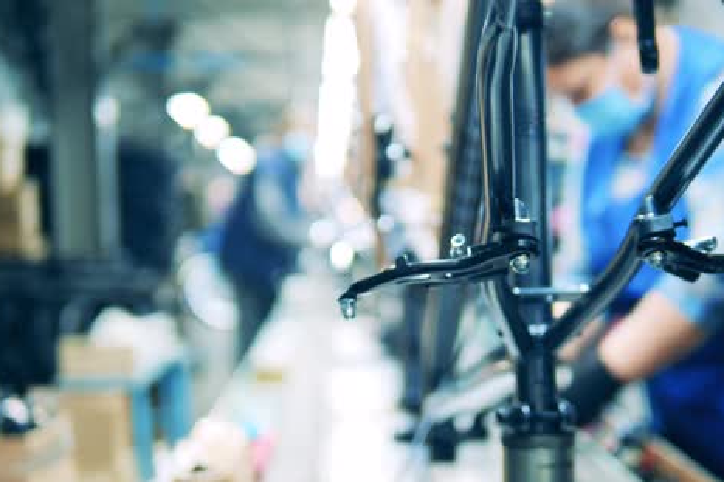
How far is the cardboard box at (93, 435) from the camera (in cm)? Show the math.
Edge pixels: (95, 390), (95, 471)
True span ~ 25.1 cm
Apparent span = 471 - 390 = 81 px
Focal length ~ 740 px
Depth = focal length * true span / apparent span = 740 * 25.1 / 81 = 229.3 cm
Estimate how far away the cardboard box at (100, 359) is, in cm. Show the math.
Edge pixels: (57, 356), (133, 356)
True span ~ 25.7 cm
Apparent span = 133 - 57 = 76 px
Depth = focal length * true span / apparent span = 740 * 25.7 / 76 = 250.2 cm
